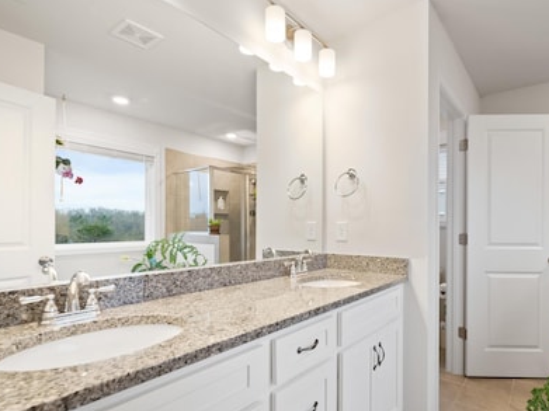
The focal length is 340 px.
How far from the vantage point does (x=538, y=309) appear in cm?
226

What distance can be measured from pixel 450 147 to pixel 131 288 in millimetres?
2452

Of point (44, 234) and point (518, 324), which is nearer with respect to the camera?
point (44, 234)

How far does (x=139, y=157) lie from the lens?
1.36 metres

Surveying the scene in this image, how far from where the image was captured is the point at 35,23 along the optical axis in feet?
3.80

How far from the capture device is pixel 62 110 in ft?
3.87

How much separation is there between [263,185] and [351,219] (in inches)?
23.3

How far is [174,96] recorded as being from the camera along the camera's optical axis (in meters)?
1.53

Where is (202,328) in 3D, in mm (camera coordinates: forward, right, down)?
(957, -189, 345)

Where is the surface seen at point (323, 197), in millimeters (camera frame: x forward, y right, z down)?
(2193, 334, -45)

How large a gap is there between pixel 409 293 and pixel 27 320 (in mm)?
1636

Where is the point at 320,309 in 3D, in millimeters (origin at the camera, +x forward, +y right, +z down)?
(1173, 171, 371)

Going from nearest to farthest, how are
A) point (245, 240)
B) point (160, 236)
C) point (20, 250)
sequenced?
point (20, 250) → point (160, 236) → point (245, 240)

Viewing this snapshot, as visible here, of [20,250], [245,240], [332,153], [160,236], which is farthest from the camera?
[332,153]

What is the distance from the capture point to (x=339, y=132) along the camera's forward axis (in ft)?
7.08

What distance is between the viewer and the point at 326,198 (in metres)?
2.19

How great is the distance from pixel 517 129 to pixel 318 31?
1.65 metres

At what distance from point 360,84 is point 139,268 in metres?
1.59

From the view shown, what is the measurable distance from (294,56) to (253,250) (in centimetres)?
115

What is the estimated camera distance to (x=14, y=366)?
2.82 ft

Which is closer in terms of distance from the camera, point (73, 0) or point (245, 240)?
point (73, 0)

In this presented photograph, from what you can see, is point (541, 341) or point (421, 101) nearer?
point (421, 101)

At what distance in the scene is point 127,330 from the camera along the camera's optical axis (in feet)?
3.59
